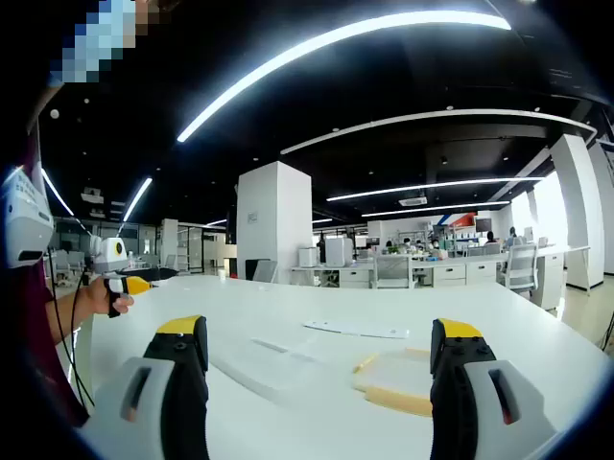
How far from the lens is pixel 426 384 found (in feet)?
0.693

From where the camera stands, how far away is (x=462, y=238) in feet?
15.871

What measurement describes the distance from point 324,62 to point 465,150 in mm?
3142

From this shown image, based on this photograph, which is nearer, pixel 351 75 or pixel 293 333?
pixel 293 333

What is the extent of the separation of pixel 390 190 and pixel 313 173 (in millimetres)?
2068

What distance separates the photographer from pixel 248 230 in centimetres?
336.2

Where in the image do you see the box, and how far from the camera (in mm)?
[408, 379], 241 mm

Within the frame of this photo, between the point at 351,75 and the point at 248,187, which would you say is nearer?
the point at 351,75

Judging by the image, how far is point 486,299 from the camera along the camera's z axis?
20.68 inches

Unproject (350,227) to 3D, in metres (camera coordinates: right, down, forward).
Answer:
(0.844, -0.186, 5.345)

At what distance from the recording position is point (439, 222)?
207.67 inches

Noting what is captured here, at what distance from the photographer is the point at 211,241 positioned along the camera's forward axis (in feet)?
18.528

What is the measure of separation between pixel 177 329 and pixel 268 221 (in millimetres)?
3231

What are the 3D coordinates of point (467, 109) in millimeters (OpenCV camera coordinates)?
(2046, -1723, 1797)

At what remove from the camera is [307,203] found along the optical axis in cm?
395.2

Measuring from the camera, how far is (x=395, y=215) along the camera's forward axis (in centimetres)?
543.5

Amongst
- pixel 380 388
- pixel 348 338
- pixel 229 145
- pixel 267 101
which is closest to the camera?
pixel 380 388

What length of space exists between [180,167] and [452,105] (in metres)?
4.804
